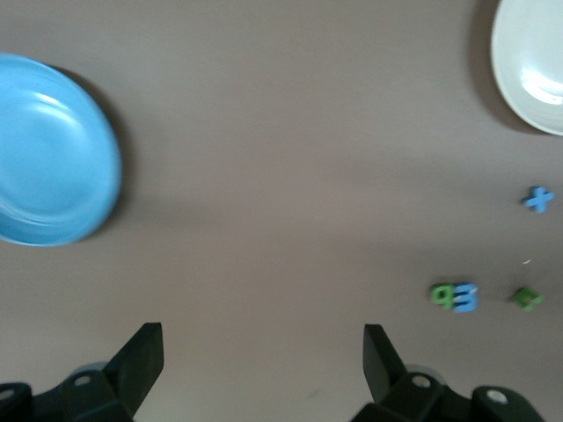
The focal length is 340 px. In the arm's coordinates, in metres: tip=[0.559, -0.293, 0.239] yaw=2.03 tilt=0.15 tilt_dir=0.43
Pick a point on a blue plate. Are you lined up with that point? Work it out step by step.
Blue plate: at (59, 151)
Going straight down, the gripper lands at: (275, 219)
Error right in the image ≈ -0.237 m
Error up in the image ≈ 0.085 m
Image right, in the arm's axes = (cos(yaw), sin(yaw)) = (cos(2.03), sin(2.03)) = (-0.443, 0.896)
Image up, in the arm's axes = (-sin(yaw), cos(yaw)) = (-0.896, -0.443)
Move = error right × image right + error up × image up = -0.237 × (-0.443, 0.896) + 0.085 × (-0.896, -0.443) = (0.029, -0.250) m
New position = tip + move = (0.559, -0.293) + (0.029, -0.250) = (0.588, -0.543) m
Distance to move = √(0.029² + (-0.250)²) = 0.252 m
Lined up (within 0.02 m)? 0.252 ≥ 0.02, so no
